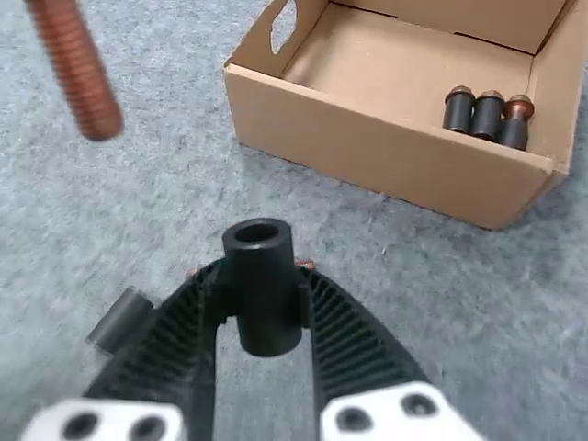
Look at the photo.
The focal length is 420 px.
- Any idea how wide the black tubular sleeve seen at x=262, y=289 is?
- About 0.023m
- how long is the black tubular sleeve seen at x=262, y=289
- About 0.041m
